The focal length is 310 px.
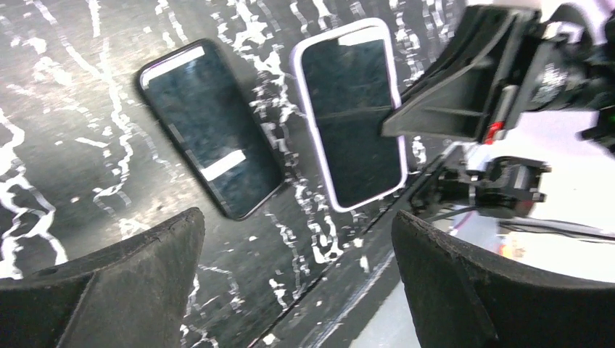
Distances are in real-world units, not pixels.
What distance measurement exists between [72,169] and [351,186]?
0.209 metres

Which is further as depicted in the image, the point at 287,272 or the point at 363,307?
the point at 363,307

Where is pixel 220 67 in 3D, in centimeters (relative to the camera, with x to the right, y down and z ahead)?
(-6.9, -9.3, 26.6)

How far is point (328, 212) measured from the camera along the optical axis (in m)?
0.378

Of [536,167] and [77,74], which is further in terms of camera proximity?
[536,167]

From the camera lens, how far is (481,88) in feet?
0.801

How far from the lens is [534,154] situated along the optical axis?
2.258ft

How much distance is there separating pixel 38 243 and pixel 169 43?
6.69 inches

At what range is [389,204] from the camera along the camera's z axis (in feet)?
1.515

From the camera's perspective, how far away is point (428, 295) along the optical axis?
10.5 centimetres

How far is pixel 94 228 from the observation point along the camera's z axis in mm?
222

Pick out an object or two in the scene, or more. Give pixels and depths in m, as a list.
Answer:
- phone (352, 116): 0.247 m

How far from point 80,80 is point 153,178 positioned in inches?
3.28

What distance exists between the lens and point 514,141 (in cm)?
70.5

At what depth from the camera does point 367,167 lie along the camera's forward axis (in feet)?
0.884

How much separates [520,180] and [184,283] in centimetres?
47.8

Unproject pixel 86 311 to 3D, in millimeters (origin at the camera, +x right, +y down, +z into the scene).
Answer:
(-47, 29, 68)
